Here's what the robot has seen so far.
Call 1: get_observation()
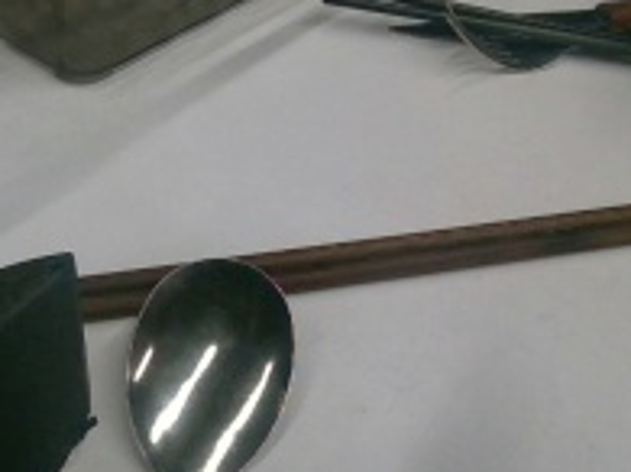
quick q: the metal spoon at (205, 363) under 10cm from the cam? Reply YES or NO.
NO
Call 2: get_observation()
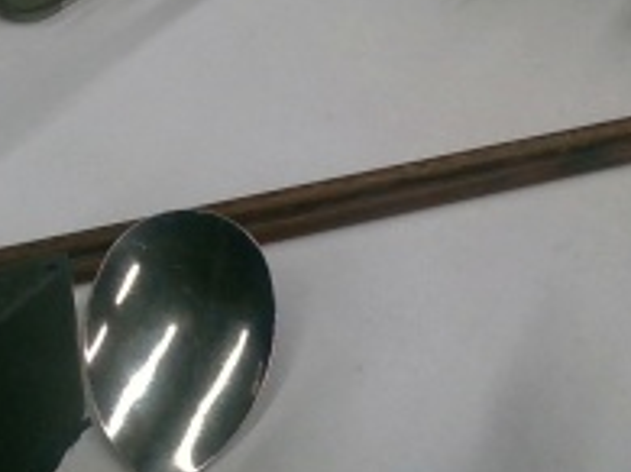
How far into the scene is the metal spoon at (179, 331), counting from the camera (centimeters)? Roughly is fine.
14cm
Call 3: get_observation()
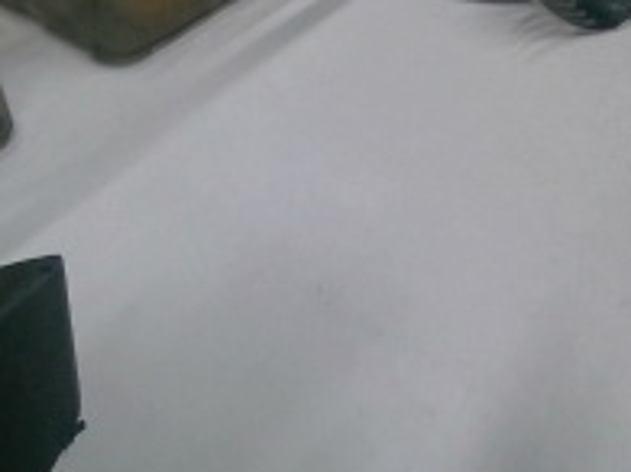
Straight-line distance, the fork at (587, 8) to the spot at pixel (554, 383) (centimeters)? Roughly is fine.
17cm
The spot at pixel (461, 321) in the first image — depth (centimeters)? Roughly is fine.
19cm
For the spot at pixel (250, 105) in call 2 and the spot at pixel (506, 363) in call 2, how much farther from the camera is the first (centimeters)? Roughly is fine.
5cm
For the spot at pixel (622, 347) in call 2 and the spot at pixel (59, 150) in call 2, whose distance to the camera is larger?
the spot at pixel (59, 150) in call 2
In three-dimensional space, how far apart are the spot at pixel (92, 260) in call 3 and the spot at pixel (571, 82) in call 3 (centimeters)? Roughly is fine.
16cm
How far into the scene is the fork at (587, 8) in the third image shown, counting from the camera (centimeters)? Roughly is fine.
26cm
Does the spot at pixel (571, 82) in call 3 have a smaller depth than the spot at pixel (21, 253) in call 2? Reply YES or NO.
NO
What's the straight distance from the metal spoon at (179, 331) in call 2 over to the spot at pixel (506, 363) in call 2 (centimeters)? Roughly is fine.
7cm
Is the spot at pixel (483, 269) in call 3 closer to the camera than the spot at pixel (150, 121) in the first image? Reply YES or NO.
YES
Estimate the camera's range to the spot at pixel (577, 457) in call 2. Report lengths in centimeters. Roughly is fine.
14cm
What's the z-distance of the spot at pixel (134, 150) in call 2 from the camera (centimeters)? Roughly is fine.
18cm
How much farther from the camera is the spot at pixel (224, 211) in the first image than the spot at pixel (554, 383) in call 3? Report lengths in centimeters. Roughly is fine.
5cm
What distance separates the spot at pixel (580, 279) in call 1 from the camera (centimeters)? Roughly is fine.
21cm
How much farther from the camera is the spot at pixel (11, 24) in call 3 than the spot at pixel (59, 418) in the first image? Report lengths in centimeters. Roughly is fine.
15cm
